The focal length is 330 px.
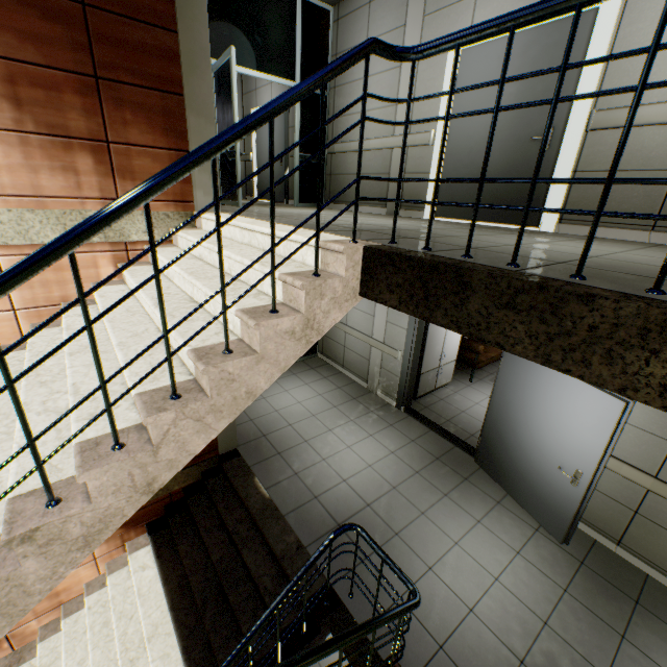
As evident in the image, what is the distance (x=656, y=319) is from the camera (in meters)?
1.00

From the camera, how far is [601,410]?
345 cm

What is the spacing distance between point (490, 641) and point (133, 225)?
534 cm

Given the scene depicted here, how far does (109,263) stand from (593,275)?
4.02 metres

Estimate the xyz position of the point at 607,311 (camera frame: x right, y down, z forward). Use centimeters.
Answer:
(89, -7, 109)

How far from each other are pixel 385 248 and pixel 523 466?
13.3ft

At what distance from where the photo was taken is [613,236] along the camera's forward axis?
3.45 meters

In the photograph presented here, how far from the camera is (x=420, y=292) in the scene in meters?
1.66

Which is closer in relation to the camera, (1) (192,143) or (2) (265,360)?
(2) (265,360)

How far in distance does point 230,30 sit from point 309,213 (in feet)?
10.2

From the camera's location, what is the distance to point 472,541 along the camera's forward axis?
4.02m

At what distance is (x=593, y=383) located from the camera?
1154mm

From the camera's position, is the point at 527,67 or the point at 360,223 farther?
the point at 527,67

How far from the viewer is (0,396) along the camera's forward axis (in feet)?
7.96

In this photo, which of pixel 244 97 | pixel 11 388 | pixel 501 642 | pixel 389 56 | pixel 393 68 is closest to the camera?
pixel 11 388

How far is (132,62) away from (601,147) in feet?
15.2

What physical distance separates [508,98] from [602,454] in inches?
164

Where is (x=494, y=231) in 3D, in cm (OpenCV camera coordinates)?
(167, -105, 345)

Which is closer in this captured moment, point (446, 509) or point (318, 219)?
point (318, 219)

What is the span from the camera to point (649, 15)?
9.75 feet

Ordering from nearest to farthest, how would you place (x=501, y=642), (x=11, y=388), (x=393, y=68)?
(x=11, y=388) < (x=501, y=642) < (x=393, y=68)

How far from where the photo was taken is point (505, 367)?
14.8ft

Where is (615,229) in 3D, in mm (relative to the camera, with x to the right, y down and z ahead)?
(2896, -1065, 3426)
